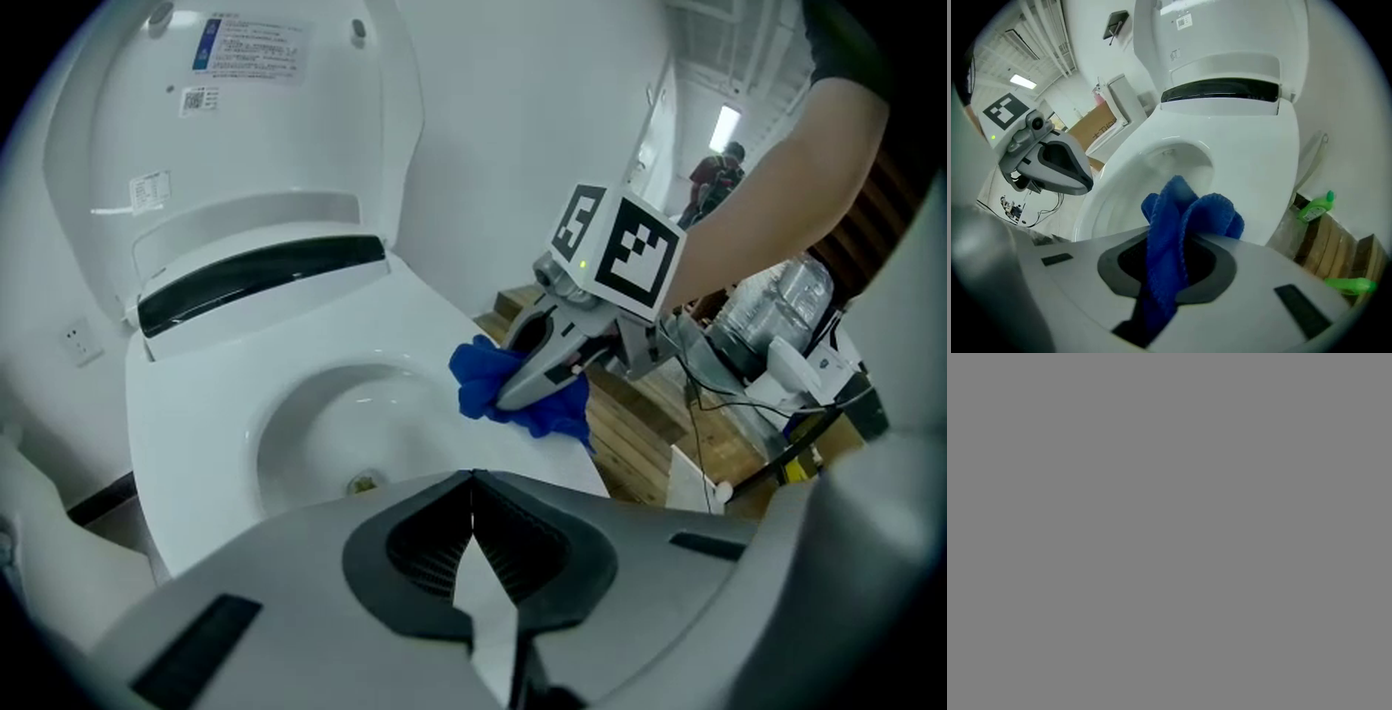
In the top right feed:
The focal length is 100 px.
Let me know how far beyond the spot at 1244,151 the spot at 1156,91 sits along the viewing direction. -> My estimate is 0.522 metres.
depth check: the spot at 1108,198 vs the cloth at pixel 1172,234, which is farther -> It's the spot at 1108,198.
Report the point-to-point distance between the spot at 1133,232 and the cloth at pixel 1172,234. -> I'd say 0.036 metres.
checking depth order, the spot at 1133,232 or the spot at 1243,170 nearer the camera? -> Should be the spot at 1133,232.
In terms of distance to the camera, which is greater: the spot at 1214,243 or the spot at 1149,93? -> The spot at 1149,93, it's more distant.
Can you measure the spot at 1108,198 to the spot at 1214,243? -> Around 0.272 metres, point to point.
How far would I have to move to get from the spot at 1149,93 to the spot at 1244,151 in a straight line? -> About 0.920 metres apart.
